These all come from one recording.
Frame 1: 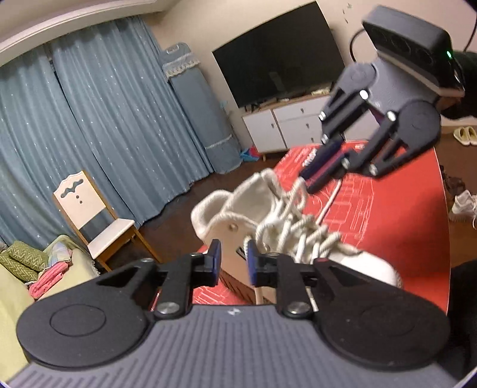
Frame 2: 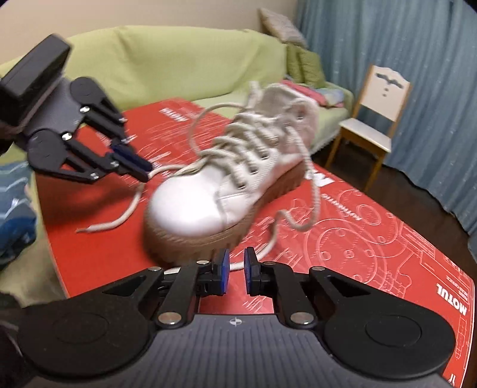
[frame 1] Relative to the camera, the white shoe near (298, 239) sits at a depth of 20.0 centimeters.
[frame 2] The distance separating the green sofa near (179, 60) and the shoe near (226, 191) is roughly 114.2 centimeters.
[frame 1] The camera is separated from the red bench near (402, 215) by 25.8 centimeters.
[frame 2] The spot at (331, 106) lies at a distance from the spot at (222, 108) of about 102.1 centimeters.
